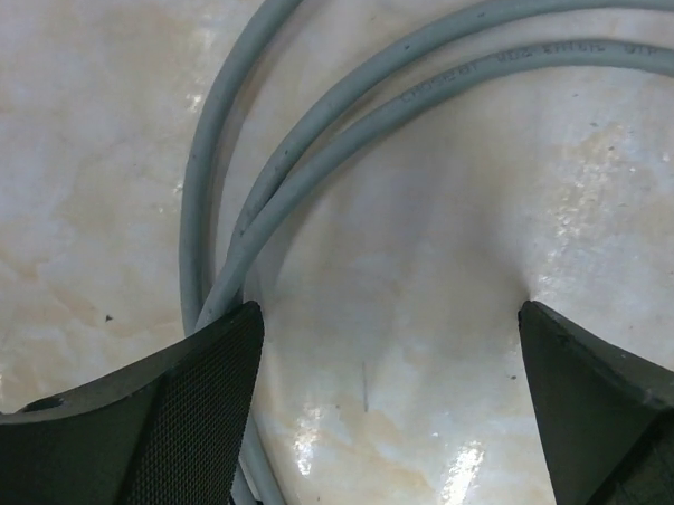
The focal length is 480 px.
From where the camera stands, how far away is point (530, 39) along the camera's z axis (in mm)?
121

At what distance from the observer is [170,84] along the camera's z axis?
0.451 feet

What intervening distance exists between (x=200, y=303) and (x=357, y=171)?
6.6cm

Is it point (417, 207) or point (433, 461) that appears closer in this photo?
point (417, 207)

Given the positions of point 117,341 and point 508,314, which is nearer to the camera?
point 508,314

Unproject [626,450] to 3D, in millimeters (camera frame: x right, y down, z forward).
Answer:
(48, 33, 76)

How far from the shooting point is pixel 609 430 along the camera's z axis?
82mm

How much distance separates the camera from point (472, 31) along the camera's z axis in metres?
0.12

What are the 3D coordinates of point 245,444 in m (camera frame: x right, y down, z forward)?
(-0.032, 0.067, 0.173)

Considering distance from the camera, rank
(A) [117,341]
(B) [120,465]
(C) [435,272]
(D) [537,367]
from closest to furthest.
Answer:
(B) [120,465] < (D) [537,367] < (C) [435,272] < (A) [117,341]

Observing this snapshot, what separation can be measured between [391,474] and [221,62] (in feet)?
0.48

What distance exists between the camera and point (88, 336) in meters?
0.17

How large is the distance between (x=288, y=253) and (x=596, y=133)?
3.74 inches

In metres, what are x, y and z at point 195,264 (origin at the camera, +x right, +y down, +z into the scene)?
(-0.043, 0.004, 0.154)

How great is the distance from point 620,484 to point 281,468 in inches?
4.99

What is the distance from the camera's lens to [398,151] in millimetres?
135

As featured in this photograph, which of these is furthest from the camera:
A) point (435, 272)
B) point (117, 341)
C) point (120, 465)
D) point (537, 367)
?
point (117, 341)

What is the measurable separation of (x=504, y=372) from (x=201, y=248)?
0.342 ft

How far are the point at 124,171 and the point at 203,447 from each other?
8.4cm

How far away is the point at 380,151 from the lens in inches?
5.35

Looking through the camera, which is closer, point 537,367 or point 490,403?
point 537,367

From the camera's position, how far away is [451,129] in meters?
0.13

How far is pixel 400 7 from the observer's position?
0.404ft
